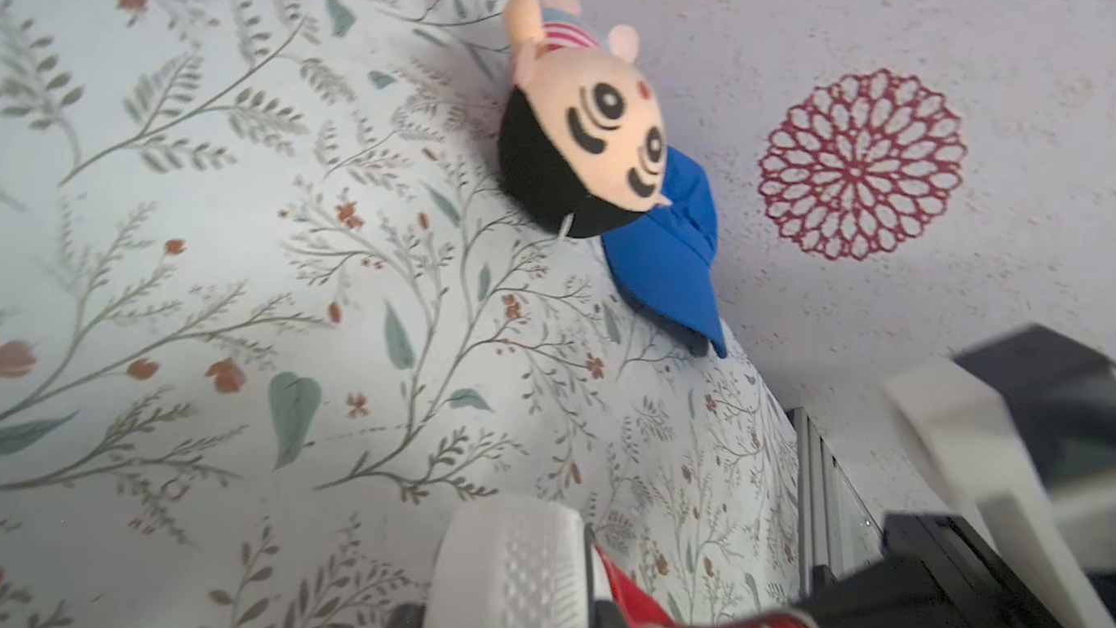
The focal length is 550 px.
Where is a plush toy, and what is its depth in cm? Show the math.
Location: (582, 139)
Opposite edges: (503, 116), (659, 105)
Size in the image = √((659 - 503)² + (116 - 105)²) = 156 px
Physical size ≈ 10.0 cm
Distance = focal length · physical size / size in the image = 550 · 10.0 / 156 = 35.3 cm
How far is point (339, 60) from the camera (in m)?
0.286
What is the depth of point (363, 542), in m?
0.191
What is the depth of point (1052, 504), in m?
0.152
